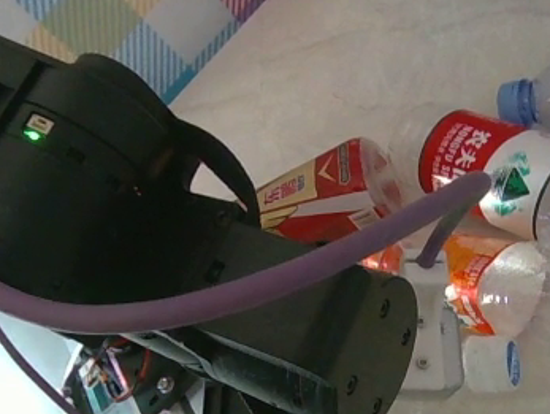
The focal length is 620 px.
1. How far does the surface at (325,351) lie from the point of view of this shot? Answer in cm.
About 17.5 cm
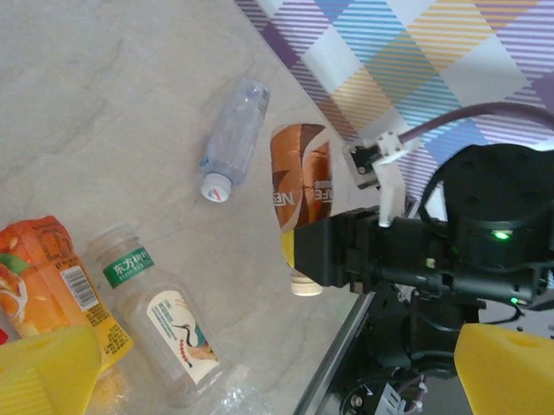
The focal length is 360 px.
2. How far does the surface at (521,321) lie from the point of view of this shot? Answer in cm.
About 36.3 cm
